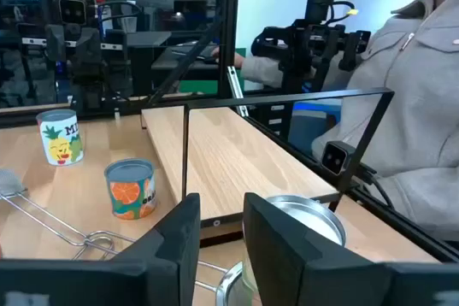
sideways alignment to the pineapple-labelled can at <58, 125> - left by 24.0 centimeters
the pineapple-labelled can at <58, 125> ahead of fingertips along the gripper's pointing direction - 35.3 centimeters
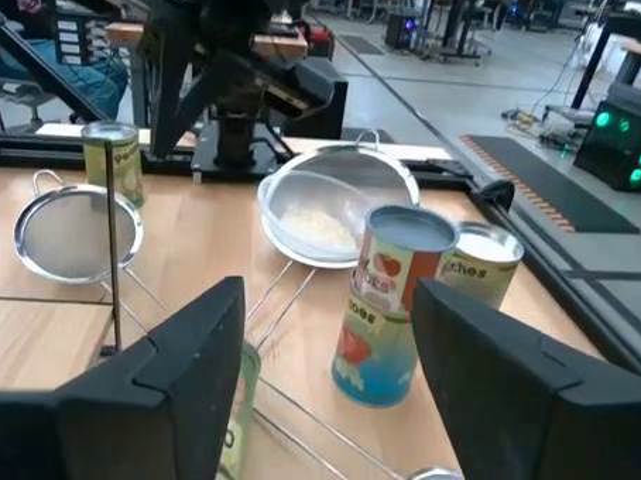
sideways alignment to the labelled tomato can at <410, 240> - right by 6.9 centimeters
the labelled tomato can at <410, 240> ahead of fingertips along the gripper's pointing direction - 19.2 centimeters
